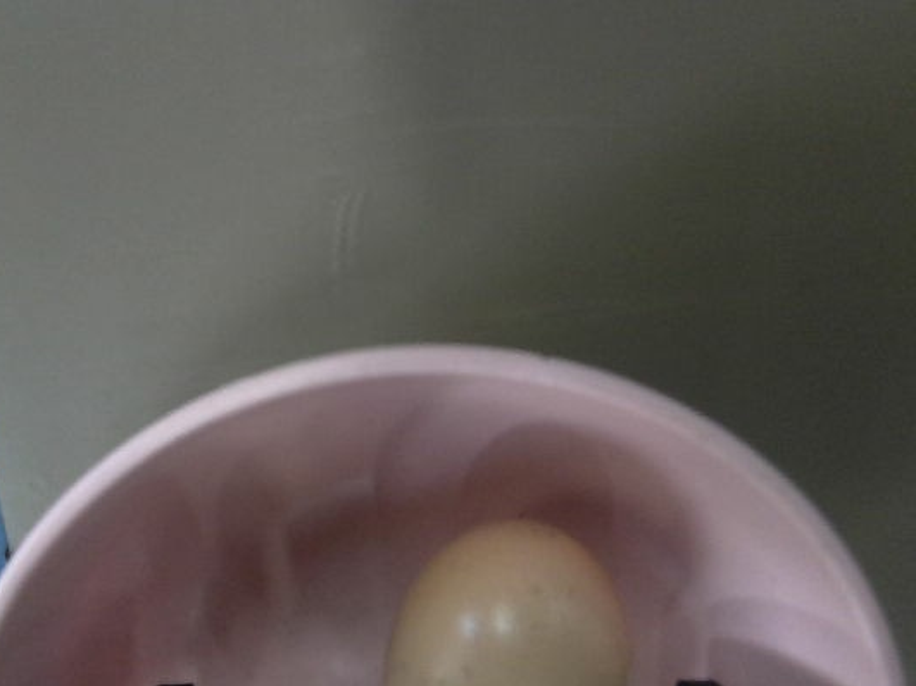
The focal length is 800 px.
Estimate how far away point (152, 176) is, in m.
0.147
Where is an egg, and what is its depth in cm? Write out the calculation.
Pixel: (508, 655)
Endpoints: (385, 673), (627, 673)
Apparent size = 627 - 385 = 242 px
Physical size ≈ 4.1 cm
Distance = focal length * physical size / apparent size = 800 * 4.1 / 242 = 13.6 cm
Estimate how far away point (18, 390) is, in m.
0.155
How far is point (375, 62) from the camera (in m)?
0.143
